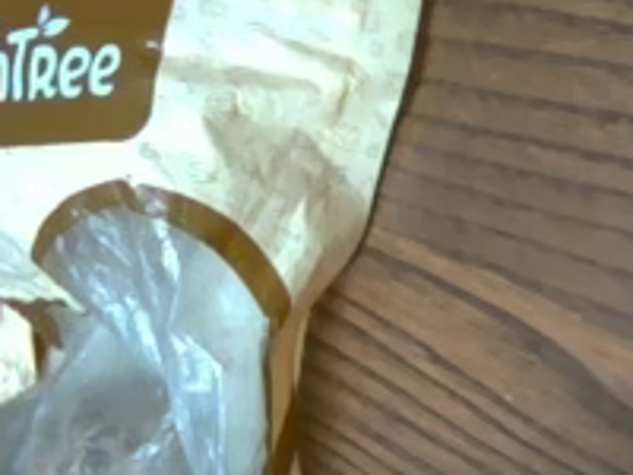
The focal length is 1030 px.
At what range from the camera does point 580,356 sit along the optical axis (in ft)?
0.589

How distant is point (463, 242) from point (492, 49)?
0.119ft

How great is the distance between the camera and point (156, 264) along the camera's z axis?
0.203 meters

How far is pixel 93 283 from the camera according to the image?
21.5 cm

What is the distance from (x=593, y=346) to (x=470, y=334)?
0.027 metres

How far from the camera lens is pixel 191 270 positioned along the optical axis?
0.662 feet

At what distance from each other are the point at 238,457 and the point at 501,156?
7.8 cm

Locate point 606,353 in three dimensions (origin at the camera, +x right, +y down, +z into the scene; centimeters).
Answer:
(5.1, 2.0, 17.6)

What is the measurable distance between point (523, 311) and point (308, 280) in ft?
0.146

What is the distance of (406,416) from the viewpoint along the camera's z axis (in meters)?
0.208

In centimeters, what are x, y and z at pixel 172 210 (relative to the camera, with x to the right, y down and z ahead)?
(-2.5, -0.4, 20.0)

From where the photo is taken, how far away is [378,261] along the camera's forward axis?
0.212 metres

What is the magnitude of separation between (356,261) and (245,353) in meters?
0.030

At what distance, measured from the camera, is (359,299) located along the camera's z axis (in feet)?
0.709

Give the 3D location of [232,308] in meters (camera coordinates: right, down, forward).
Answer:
(-0.015, 0.014, 0.203)

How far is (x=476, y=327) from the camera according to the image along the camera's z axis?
0.196 metres

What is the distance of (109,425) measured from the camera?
0.231 metres
